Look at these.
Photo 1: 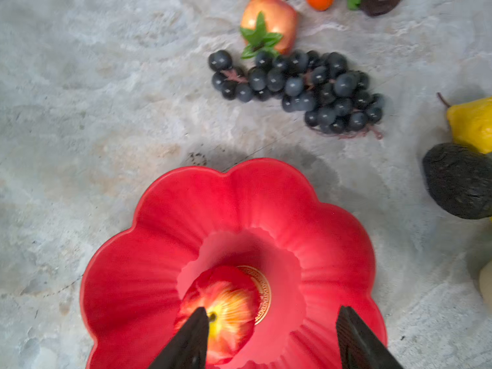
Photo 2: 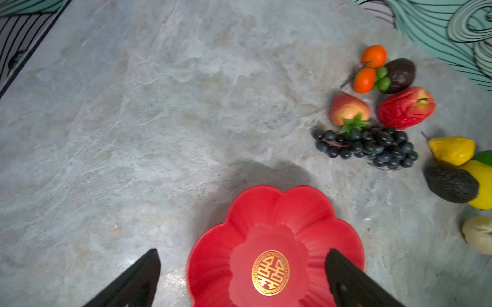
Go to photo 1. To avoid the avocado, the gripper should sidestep left.
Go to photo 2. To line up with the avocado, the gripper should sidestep right.
